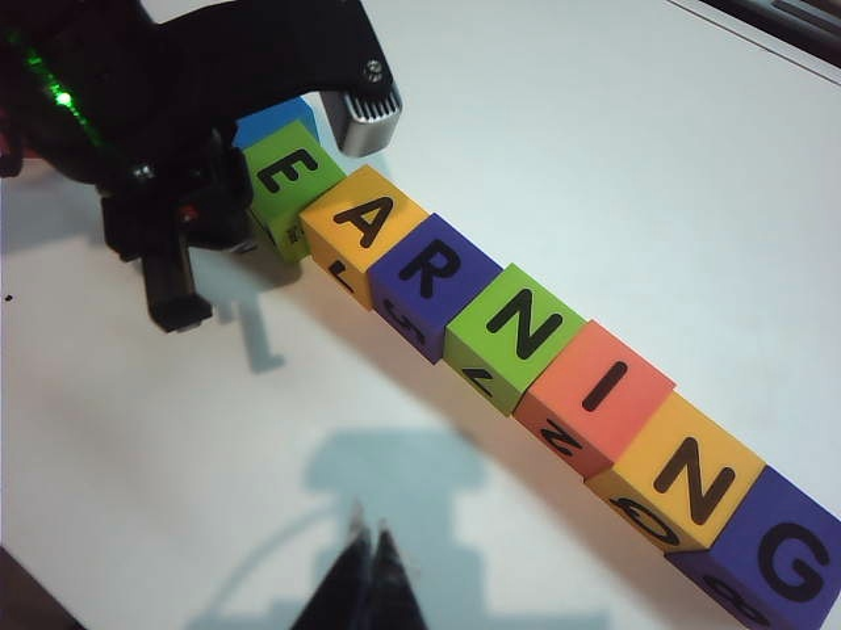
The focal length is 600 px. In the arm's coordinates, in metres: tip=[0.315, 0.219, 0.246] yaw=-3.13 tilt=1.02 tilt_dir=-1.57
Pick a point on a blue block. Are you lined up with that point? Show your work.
Blue block: at (434, 272)
Where the gripper would land if it went straight down: (399, 591)
Error right in the image ≈ 0.012 m
Error up in the image ≈ 0.146 m
Image right, in the arm's axes = (cos(yaw), sin(yaw)) = (cos(-3.13), sin(-3.13)) = (-1.000, -0.012)
Image up, in the arm's axes = (-sin(yaw), cos(yaw)) = (0.012, -1.000)
Move = error right × image right + error up × image up = 0.012 × (-1.000, -0.012) + 0.146 × (0.012, -1.000) = (-0.010, -0.146) m
New position = tip + move = (0.315, 0.219) + (-0.010, -0.146) = (0.305, 0.073) m
Distance to move = √((-0.010)² + (-0.146)²) = 0.146 m
Lined up (within 0.02 m)? 0.146 ≥ 0.02, so no
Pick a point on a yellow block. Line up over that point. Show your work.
Yellow block: at (363, 215)
Where the gripper would land if it went straight down: (399, 591)
Error right in the image ≈ -0.027 m
Error up in the image ≈ 0.178 m
Image right, in the arm's axes = (cos(yaw), sin(yaw)) = (cos(-3.13), sin(-3.13)) = (-1.000, -0.012)
Image up, in the arm's axes = (-sin(yaw), cos(yaw)) = (0.012, -1.000)
Move = error right × image right + error up × image up = -0.027 × (-1.000, -0.012) + 0.178 × (0.012, -1.000) = (0.029, -0.178) m
New position = tip + move = (0.315, 0.219) + (0.029, -0.178) = (0.344, 0.041) m
Distance to move = √(0.029² + (-0.178)²) = 0.180 m
Lined up to begin with (within 0.02 m)? 0.180 ≥ 0.02, so no
